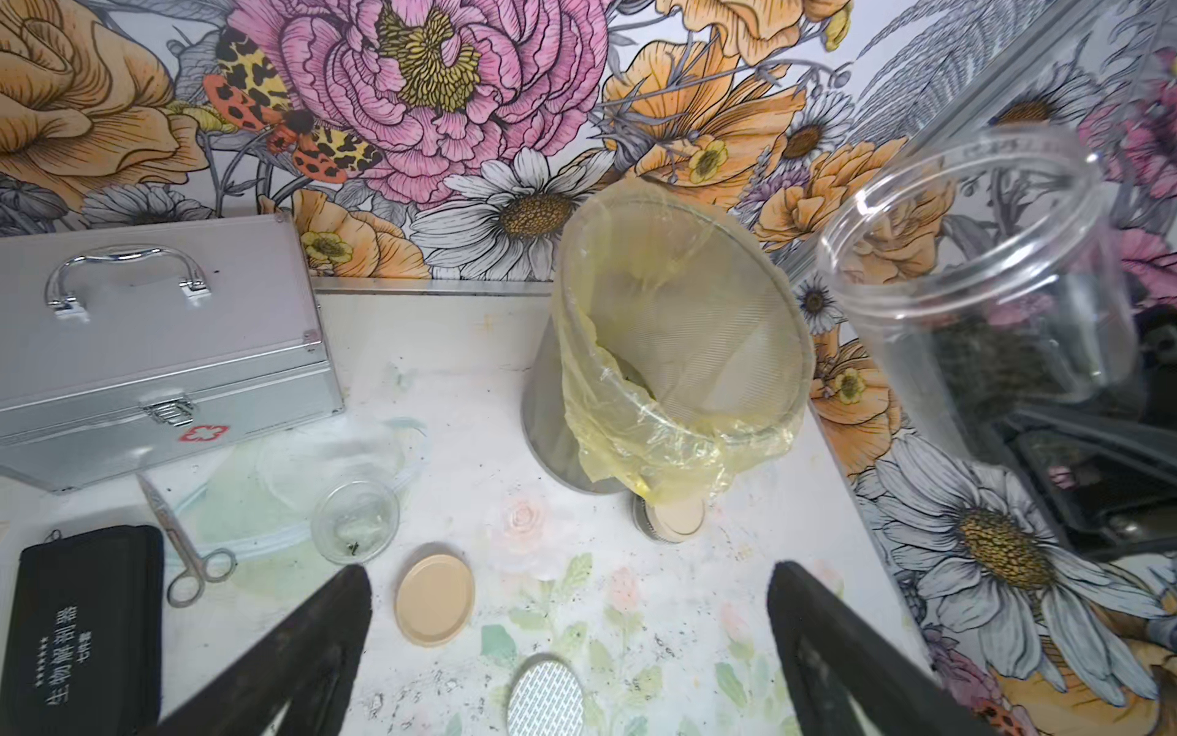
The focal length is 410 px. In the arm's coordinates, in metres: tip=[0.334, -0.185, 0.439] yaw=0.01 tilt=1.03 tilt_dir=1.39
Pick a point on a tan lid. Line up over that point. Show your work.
Tan lid: pixel (435, 594)
Going straight down, the gripper lands at: (457, 610)
Error right in the image ≈ -0.024 m
Error up in the image ≈ 0.013 m
Image right, in the arm's axes = (cos(yaw), sin(yaw)) = (cos(0.01), sin(0.01)) = (1.000, 0.010)
Image up, in the arm's axes = (-sin(yaw), cos(yaw)) = (-0.010, 1.000)
Move = error right × image right + error up × image up = -0.024 × (1.000, 0.010) + 0.013 × (-0.010, 1.000) = (-0.024, 0.013) m
Target = tip + move = (0.334, -0.185) + (-0.024, 0.013) = (0.310, -0.172) m
Distance to move = √((-0.024)² + 0.013²) = 0.027 m
Lined up before the move (within 0.02 m)? 0.027 ≥ 0.02, so no
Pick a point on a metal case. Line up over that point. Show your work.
Metal case: pixel (153, 366)
Going straight down, the gripper lands at: (457, 610)
Error right in the image ≈ -0.269 m
Error up in the image ≈ 0.157 m
Image right, in the arm's axes = (cos(yaw), sin(yaw)) = (cos(0.01), sin(0.01)) = (1.000, 0.010)
Image up, in the arm's axes = (-sin(yaw), cos(yaw)) = (-0.010, 1.000)
Move = error right × image right + error up × image up = -0.269 × (1.000, 0.010) + 0.157 × (-0.010, 1.000) = (-0.271, 0.154) m
Target = tip + move = (0.334, -0.185) + (-0.271, 0.154) = (0.063, -0.031) m
Distance to move = √((-0.271)² + 0.154²) = 0.312 m
Lined up before the move (within 0.02 m)? 0.312 ≥ 0.02, so no
